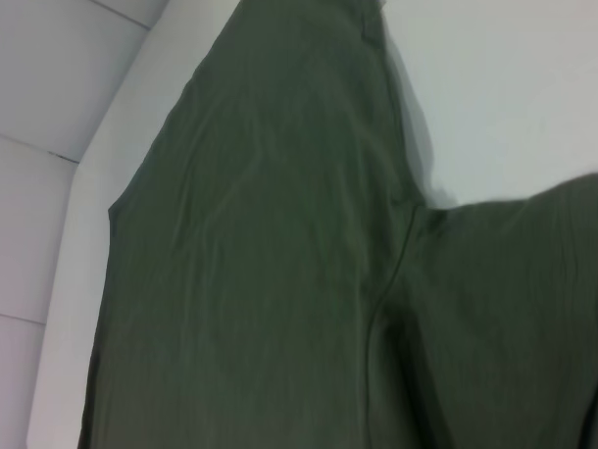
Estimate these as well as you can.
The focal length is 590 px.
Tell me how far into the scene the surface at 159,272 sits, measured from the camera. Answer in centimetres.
60.8

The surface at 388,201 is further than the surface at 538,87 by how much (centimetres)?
5.6

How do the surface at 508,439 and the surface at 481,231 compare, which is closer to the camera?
surface at 508,439

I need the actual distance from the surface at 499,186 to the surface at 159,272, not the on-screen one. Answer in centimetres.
42.3

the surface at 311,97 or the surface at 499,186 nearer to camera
surface at 499,186

